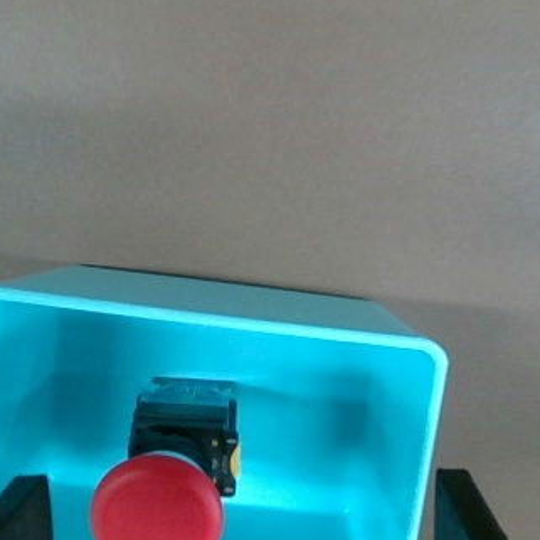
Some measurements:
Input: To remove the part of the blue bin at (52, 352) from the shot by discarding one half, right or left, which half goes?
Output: left
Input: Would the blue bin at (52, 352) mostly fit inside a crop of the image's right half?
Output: no
